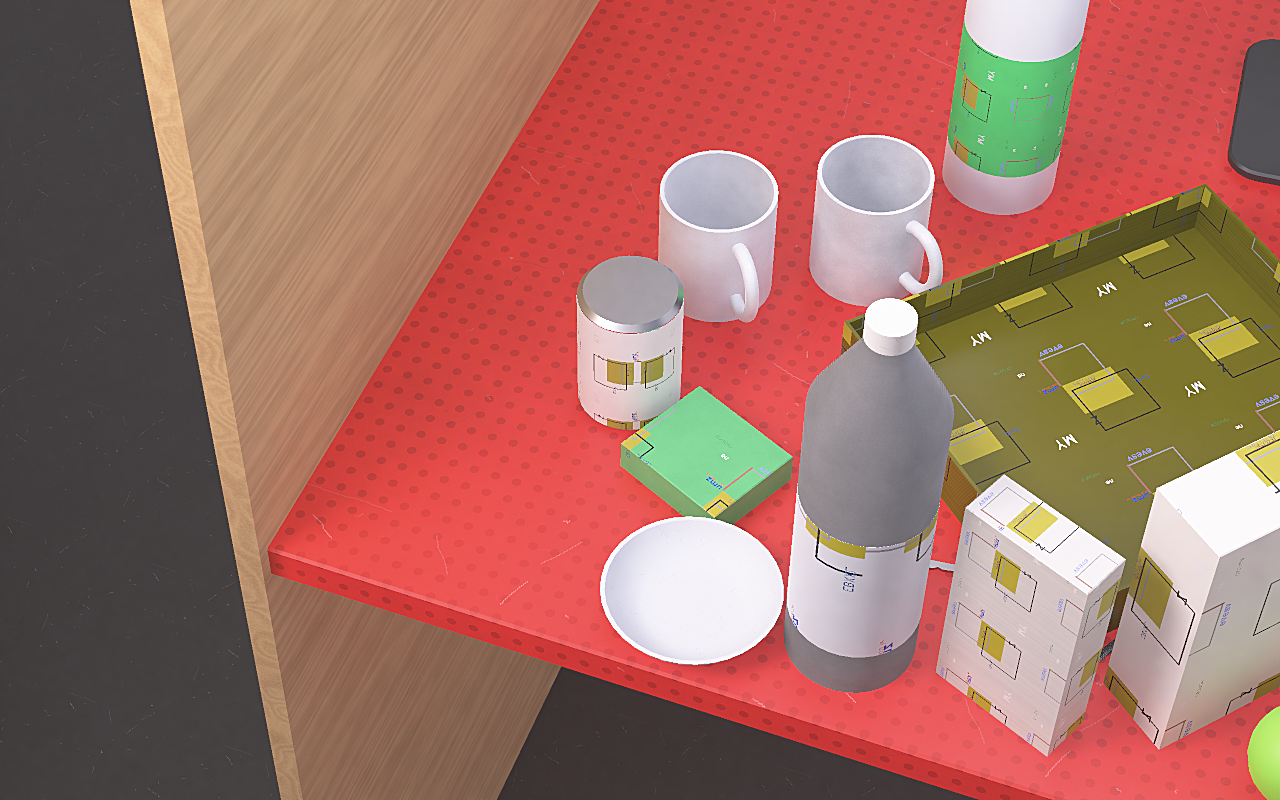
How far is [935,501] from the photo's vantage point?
1451 millimetres

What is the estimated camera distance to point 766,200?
1773 mm

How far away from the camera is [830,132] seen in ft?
6.31

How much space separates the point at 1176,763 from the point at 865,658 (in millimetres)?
209

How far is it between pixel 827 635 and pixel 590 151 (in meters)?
0.54

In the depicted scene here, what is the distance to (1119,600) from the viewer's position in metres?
1.58

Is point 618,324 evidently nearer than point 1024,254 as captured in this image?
Yes

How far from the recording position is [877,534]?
1.44 meters

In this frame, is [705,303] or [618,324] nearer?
[618,324]

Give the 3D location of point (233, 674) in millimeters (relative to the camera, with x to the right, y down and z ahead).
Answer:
(-434, 293, 2563)

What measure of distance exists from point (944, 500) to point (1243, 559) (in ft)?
0.99

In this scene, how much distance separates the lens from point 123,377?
2.84m

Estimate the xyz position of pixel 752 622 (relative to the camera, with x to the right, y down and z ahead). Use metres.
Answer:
(0.075, 0.148, 1.593)

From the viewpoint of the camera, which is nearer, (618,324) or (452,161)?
(618,324)

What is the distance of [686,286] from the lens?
1765mm

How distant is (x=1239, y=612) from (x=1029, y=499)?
0.15m

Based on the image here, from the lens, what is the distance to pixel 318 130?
4.995 feet

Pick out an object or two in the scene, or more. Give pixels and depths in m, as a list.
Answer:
- bottle (867, 506): 1.423 m
- mug (714, 257): 1.734 m
